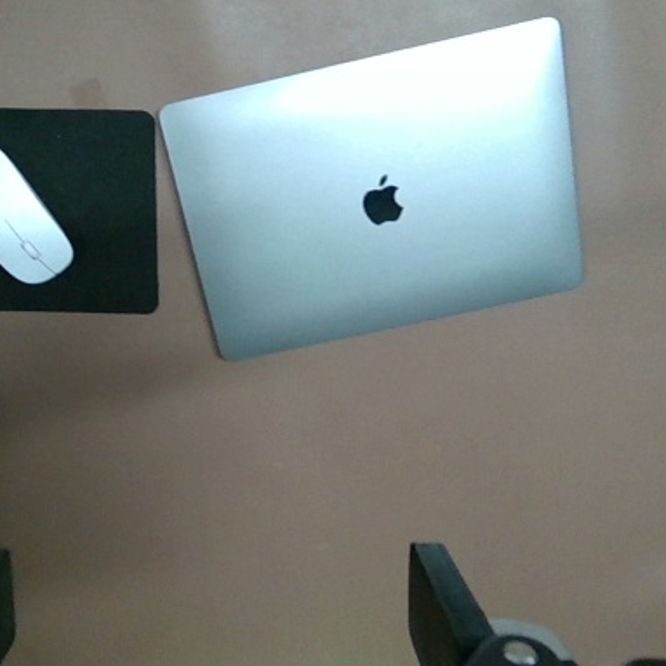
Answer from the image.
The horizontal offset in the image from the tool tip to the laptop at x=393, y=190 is 11.6 cm right.
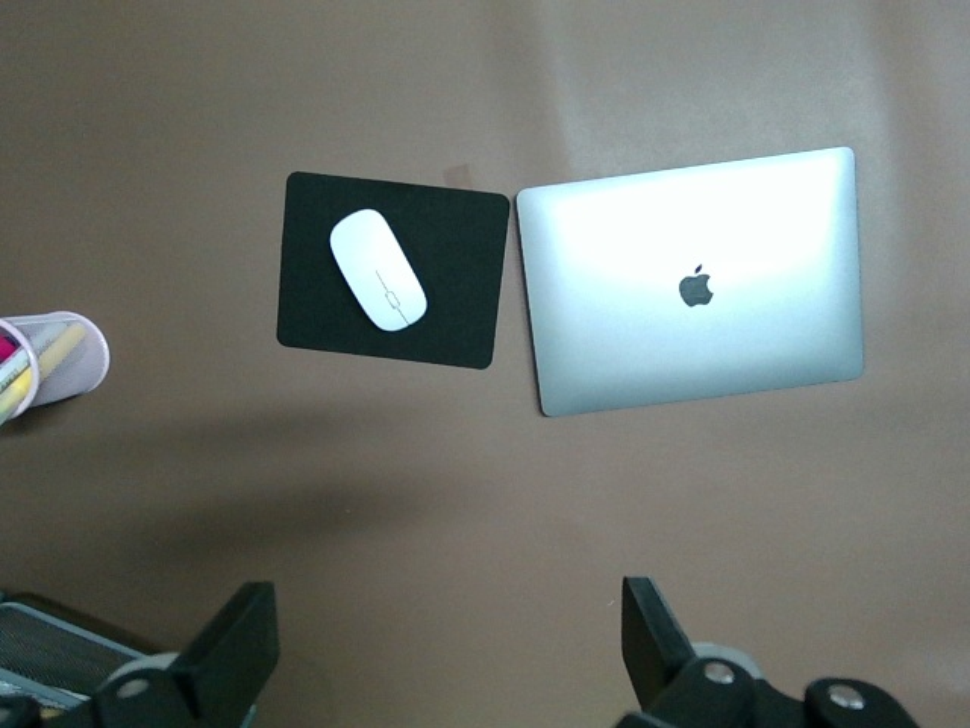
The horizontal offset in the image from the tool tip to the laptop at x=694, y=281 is 19.7 cm right.
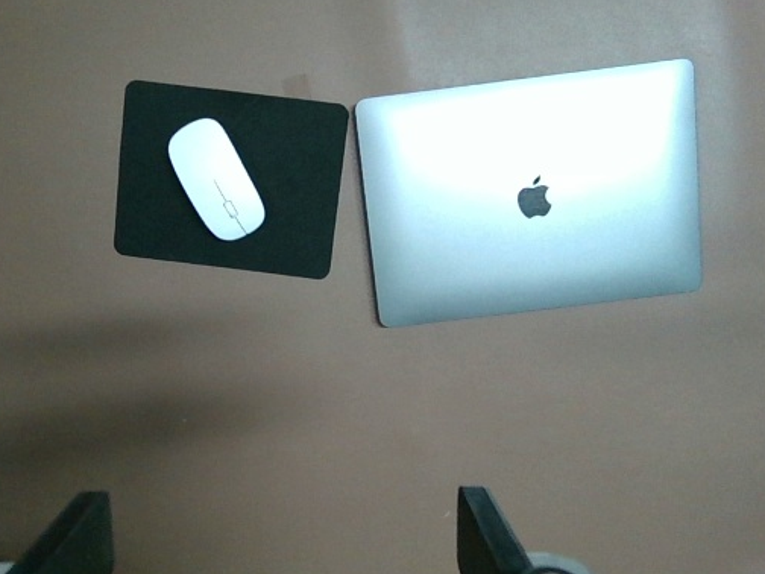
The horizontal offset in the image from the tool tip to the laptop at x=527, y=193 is 19.5 cm right.
